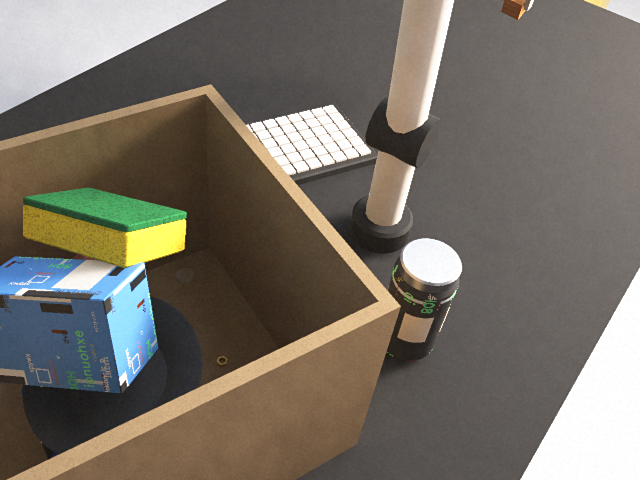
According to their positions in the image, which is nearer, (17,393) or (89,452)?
(89,452)

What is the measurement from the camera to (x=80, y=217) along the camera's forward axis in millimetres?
518

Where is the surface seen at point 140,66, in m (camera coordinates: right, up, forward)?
(-0.272, 0.263, 1.030)

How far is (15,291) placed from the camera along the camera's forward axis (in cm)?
48.3

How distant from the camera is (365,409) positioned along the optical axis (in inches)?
23.62

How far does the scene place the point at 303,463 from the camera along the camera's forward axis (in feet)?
1.99

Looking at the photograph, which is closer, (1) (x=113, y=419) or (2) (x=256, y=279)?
(1) (x=113, y=419)

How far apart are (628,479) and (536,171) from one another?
107.1cm

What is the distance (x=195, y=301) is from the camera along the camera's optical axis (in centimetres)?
74.3

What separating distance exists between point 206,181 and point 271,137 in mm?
229

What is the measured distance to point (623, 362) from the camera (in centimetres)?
189.2

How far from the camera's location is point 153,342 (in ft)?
1.77

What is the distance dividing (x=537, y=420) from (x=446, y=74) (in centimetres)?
61.3

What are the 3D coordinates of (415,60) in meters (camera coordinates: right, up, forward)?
(0.088, 0.166, 0.627)

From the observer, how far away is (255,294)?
2.351 feet

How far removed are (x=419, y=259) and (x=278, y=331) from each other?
0.540ft

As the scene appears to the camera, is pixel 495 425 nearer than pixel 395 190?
Yes
